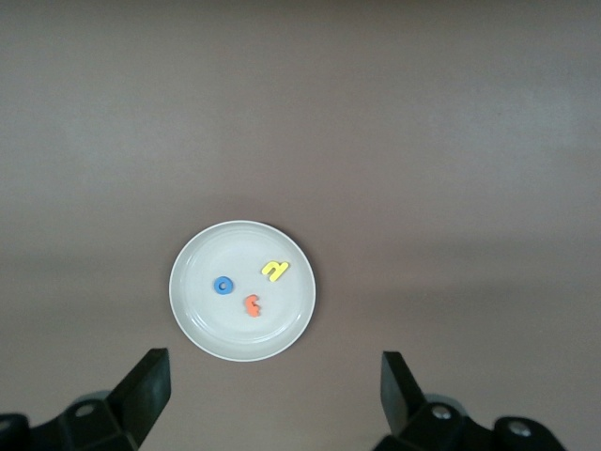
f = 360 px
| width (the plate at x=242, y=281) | 20 cm |
